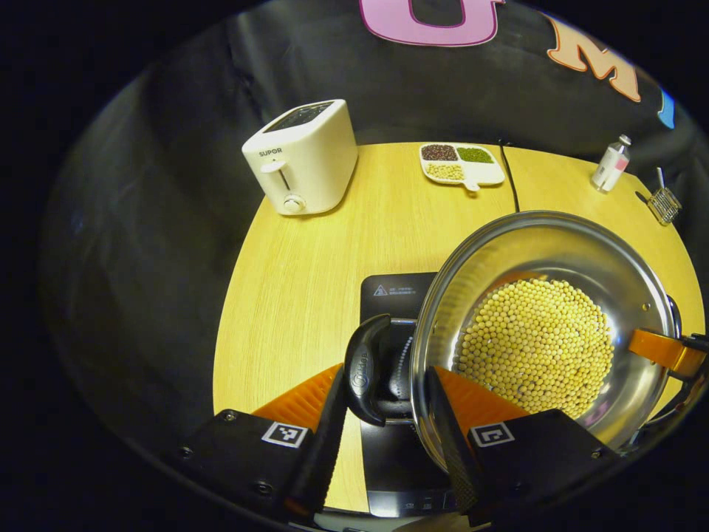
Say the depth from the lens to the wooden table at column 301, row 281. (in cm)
Around 31.2 centimeters
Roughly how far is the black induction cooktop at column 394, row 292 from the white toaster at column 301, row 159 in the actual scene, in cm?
Around 21.9 centimeters
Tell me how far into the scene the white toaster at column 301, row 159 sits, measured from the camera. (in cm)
Around 27.2 centimeters
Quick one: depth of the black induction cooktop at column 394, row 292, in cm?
Around 22.8 centimeters
